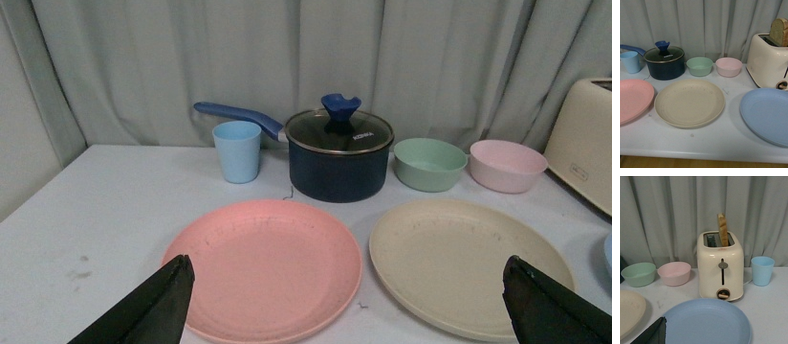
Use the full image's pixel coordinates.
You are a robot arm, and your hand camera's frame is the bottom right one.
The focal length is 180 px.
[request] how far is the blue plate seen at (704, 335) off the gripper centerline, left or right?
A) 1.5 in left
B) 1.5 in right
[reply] A
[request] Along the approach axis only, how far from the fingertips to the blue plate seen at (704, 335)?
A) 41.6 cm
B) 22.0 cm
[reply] B
